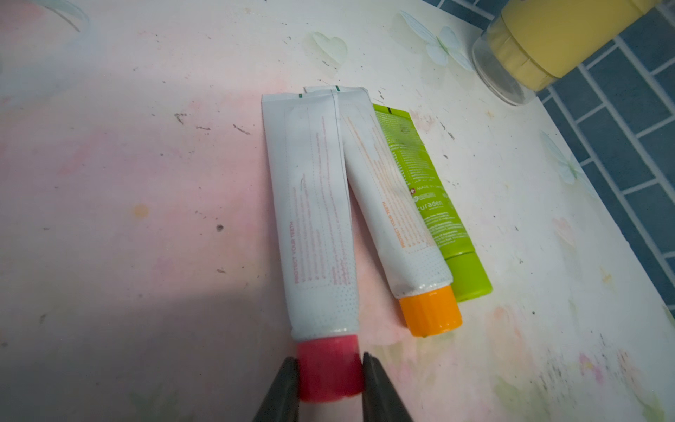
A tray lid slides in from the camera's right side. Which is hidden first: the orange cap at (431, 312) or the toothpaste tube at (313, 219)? the orange cap
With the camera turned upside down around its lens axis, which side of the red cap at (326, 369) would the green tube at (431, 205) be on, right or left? left
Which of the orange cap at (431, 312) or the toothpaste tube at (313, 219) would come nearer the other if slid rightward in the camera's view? the toothpaste tube
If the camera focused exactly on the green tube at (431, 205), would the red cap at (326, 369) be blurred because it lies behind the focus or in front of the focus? in front of the focus
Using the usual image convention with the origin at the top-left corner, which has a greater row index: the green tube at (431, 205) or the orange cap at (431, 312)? the orange cap
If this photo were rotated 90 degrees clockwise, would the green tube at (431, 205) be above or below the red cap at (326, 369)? below
